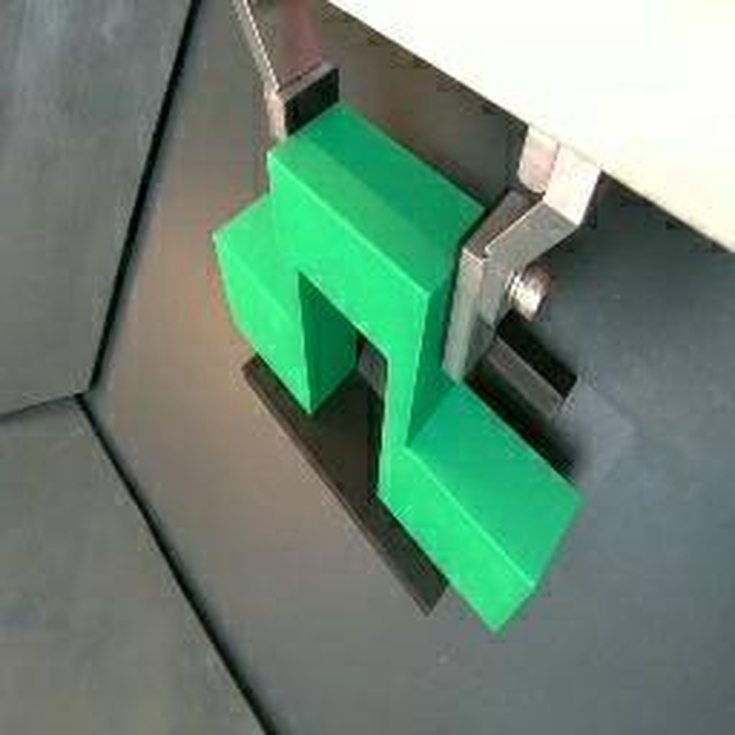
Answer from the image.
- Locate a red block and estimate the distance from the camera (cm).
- Not in view.
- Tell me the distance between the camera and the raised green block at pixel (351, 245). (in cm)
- 12.2 cm.
